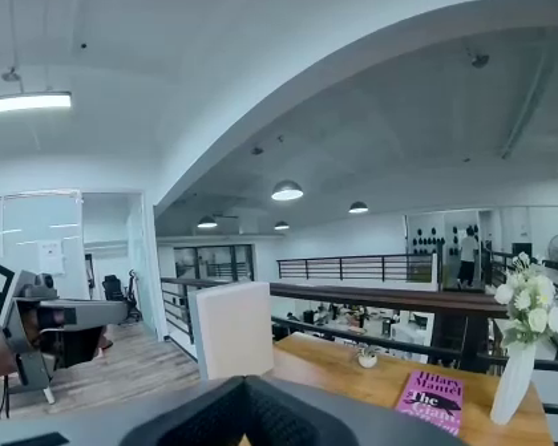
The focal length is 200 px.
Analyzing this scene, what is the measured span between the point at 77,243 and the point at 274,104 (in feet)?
9.23

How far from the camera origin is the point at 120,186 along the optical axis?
2.37 m

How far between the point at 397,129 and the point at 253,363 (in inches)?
167.67

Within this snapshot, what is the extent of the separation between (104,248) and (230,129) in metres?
4.09

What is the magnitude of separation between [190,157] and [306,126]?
222.0 centimetres

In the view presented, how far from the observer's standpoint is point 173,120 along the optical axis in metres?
2.29

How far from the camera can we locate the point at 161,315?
2.46 metres

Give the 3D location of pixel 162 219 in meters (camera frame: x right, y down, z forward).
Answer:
(-2.767, -0.189, 4.423)

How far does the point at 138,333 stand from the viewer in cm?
258.1

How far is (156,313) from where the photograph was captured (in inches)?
95.15

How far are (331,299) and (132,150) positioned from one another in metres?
3.23

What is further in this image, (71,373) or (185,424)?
(71,373)

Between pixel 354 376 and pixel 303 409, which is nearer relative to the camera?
pixel 303 409

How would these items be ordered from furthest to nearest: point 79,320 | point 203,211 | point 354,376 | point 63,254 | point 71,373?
1. point 203,211
2. point 63,254
3. point 71,373
4. point 354,376
5. point 79,320

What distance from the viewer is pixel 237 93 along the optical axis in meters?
1.43

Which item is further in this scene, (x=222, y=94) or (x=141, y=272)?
(x=141, y=272)

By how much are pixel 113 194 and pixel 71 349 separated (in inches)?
123.29

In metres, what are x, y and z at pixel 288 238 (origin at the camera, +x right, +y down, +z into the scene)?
(0.311, 0.457, 6.221)

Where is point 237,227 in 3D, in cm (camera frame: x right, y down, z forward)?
(-115.7, 10.7, 557.4)

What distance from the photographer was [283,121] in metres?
3.24

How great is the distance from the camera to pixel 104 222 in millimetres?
3348

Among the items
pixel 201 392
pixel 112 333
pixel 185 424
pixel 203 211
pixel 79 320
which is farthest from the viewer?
pixel 203 211

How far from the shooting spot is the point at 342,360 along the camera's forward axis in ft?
2.04
